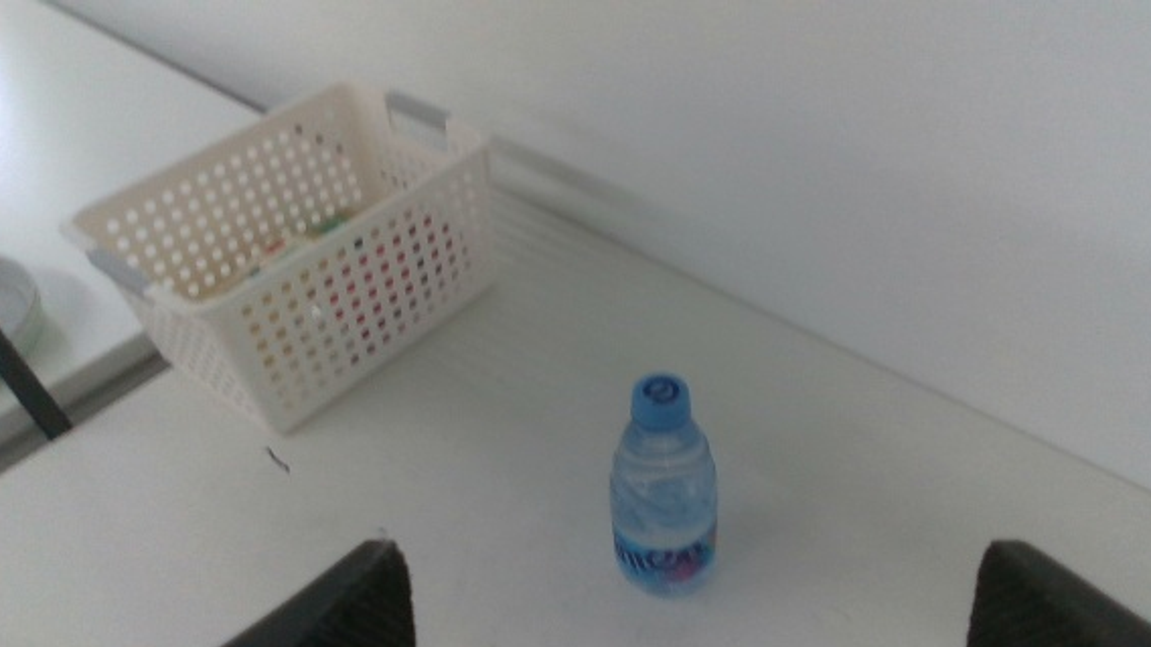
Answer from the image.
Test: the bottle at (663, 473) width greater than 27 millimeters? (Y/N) Y
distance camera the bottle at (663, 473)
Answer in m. I'd estimate 0.506 meters.
